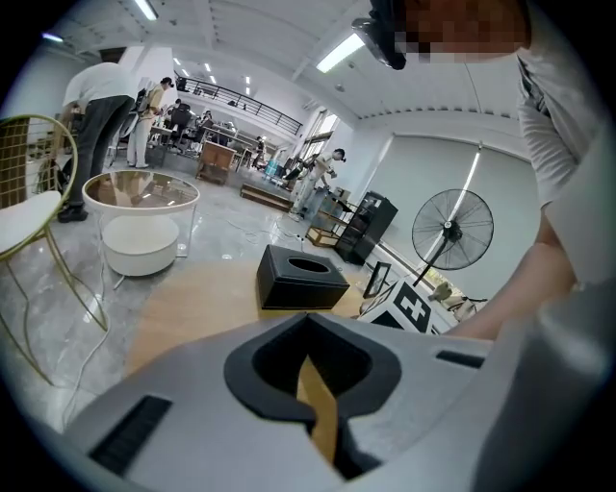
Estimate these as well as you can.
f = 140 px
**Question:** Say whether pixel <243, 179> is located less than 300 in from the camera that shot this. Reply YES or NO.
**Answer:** YES

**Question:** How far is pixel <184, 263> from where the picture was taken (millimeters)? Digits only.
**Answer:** 760

